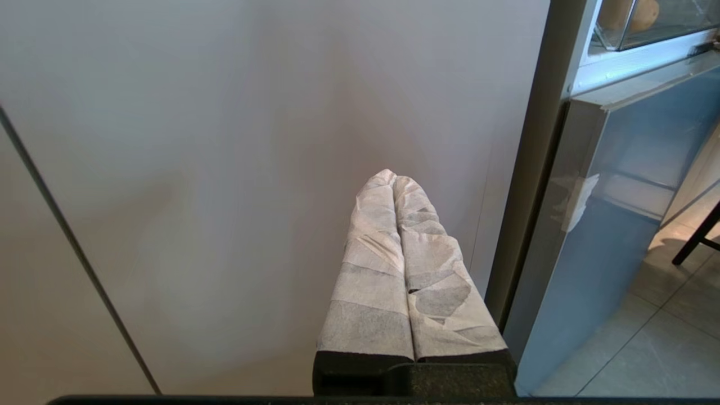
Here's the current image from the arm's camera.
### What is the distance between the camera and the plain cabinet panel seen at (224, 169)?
It's roughly 298 millimetres from the lens.

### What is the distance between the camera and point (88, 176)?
It's roughly 247 millimetres from the lens.

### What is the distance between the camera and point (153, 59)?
It's roughly 239 millimetres from the lens.

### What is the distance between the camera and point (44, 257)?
It's roughly 255 millimetres from the lens.

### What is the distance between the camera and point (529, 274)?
It's roughly 672 millimetres from the lens.

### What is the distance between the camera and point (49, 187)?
It's roughly 238 millimetres from the lens.

